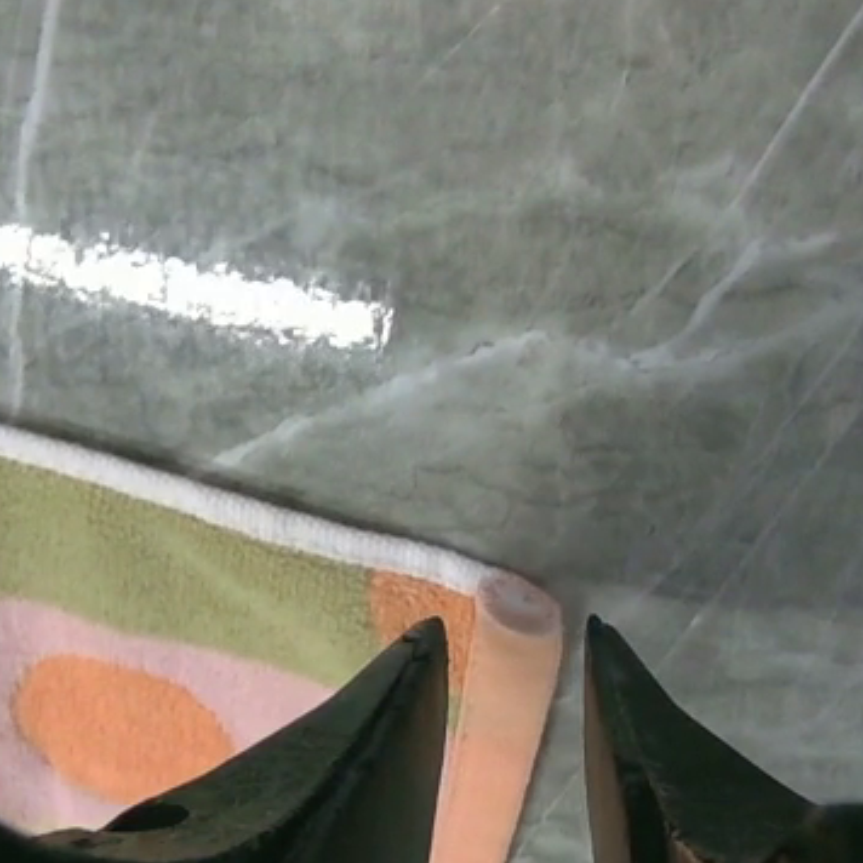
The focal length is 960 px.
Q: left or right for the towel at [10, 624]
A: left
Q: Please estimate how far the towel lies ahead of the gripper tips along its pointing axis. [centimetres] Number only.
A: 2.2
